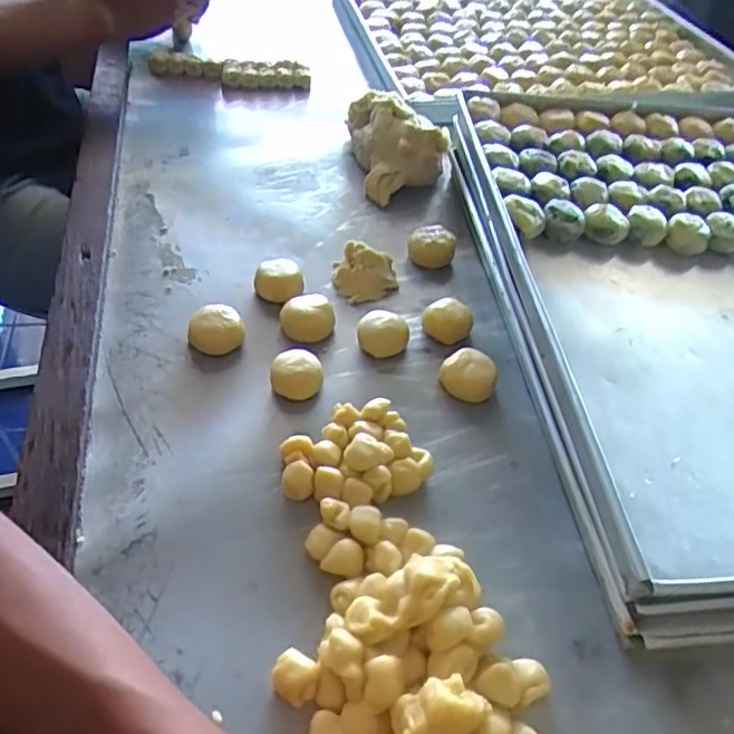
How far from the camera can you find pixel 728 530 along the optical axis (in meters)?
0.39

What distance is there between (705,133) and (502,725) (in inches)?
23.59

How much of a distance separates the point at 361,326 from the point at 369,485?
0.14 meters

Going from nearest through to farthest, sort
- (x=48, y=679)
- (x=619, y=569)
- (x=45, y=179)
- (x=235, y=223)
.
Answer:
(x=48, y=679), (x=619, y=569), (x=235, y=223), (x=45, y=179)

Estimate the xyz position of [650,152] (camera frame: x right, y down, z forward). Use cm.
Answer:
(27.0, -20.5, 61.9)

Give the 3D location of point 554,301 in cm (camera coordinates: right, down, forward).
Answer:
(13.6, -4.7, 47.1)

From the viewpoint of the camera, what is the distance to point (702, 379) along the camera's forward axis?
0.47 metres

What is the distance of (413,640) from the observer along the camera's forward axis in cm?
33.9

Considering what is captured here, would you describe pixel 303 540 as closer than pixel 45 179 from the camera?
Yes

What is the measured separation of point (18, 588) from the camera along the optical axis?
290 millimetres

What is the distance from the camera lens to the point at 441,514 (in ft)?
1.35

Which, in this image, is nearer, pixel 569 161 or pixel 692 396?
pixel 692 396

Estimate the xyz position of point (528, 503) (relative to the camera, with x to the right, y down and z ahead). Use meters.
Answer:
(0.105, 0.089, 0.423)

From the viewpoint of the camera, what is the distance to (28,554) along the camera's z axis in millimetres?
309

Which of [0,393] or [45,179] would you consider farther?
[0,393]

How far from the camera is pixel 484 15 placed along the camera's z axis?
90.3 centimetres

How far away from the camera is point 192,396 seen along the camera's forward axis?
0.46 metres

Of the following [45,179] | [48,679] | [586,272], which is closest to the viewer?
[48,679]

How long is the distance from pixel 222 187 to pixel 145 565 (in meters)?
0.39

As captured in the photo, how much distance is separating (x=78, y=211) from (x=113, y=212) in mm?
91

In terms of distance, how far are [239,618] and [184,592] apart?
0.03m

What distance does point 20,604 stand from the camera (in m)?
0.28

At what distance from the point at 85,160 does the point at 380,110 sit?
1.026 ft
